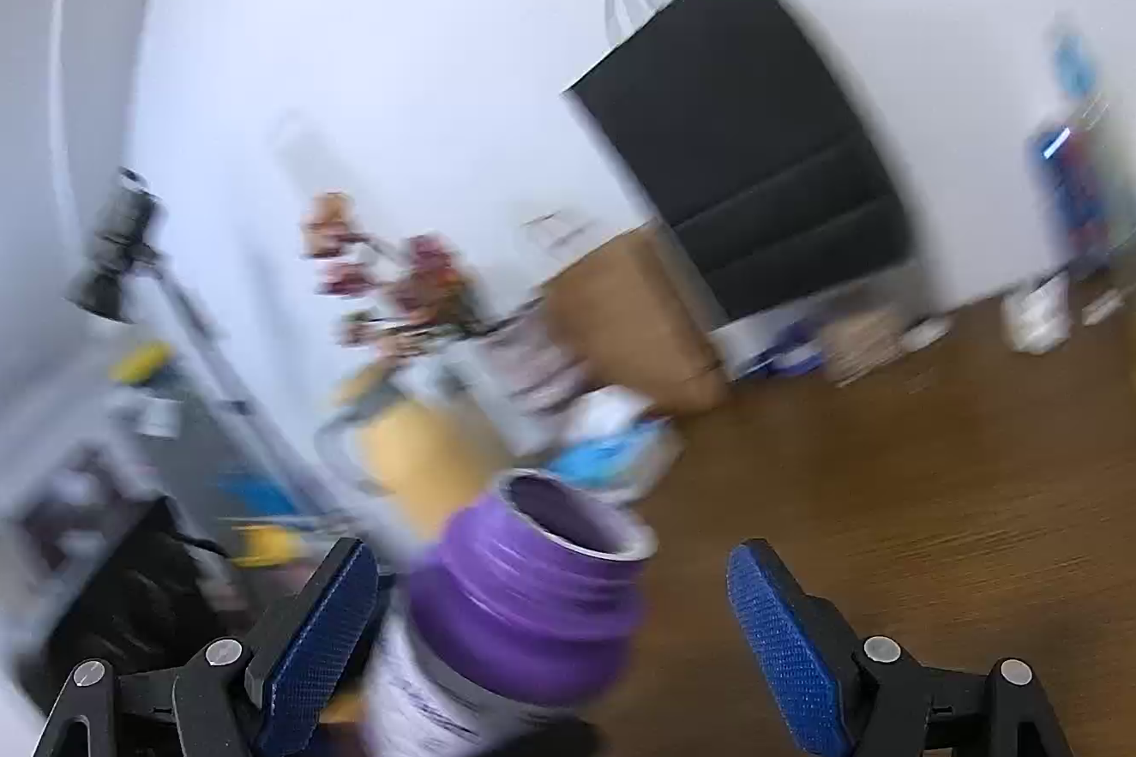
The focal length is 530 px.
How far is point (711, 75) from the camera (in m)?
0.410
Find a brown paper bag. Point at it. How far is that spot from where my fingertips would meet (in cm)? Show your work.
Where the fingertips would meet: pixel (555, 542), depth ≈ 12.9 cm
Brown paper bag: pixel (615, 306), depth ≈ 72.2 cm
Forward = object depth − fingertip depth = 72.2 − 12.9 = 59.3 cm
Right of the fingertips ≈ 8.7 cm
Down from the fingertips ≈ -16.3 cm
Distance = √(forward² + right² + down²) = √(59.3² + 8.7² + (-16.3)²) = 62.1 cm
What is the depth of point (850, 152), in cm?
37.1
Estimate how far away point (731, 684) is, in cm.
31.0
